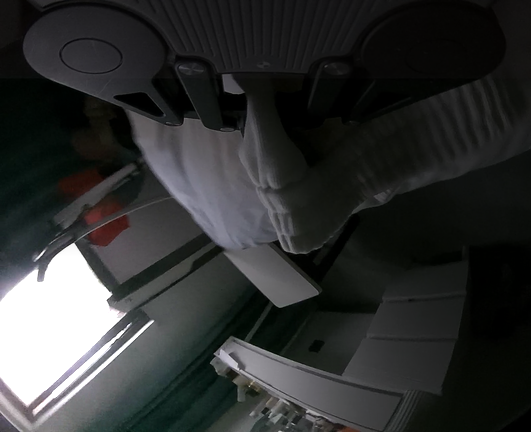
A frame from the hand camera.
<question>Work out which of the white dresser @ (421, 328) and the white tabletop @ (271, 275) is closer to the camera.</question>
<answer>white dresser</answer>
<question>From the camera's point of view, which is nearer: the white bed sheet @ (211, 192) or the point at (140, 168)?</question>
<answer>white bed sheet @ (211, 192)</answer>
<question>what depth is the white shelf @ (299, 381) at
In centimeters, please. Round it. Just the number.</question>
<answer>75</answer>
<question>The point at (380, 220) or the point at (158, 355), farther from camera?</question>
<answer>point at (158, 355)</answer>
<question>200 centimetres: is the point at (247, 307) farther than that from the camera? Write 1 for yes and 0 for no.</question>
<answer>0</answer>
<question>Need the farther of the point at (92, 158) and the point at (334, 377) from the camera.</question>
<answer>point at (92, 158)</answer>
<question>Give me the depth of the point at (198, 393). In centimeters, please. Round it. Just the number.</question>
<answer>122</answer>
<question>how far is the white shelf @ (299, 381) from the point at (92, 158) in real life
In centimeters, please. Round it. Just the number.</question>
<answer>148</answer>
